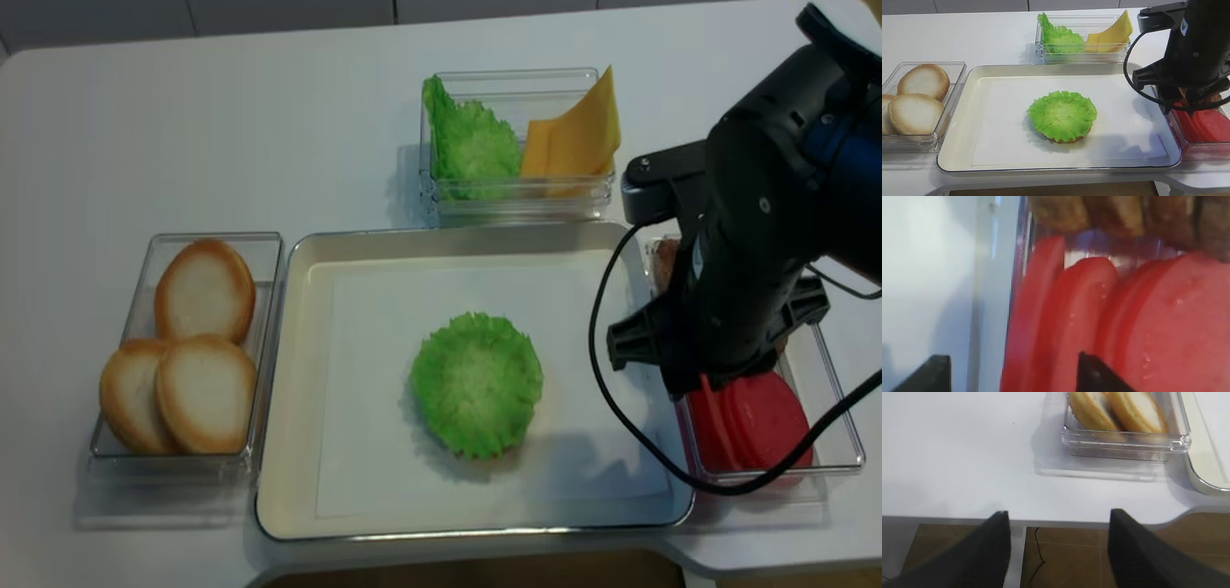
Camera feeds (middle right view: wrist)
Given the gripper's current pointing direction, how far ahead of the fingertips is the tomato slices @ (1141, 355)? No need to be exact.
4 cm
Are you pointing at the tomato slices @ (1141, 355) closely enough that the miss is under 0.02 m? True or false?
false
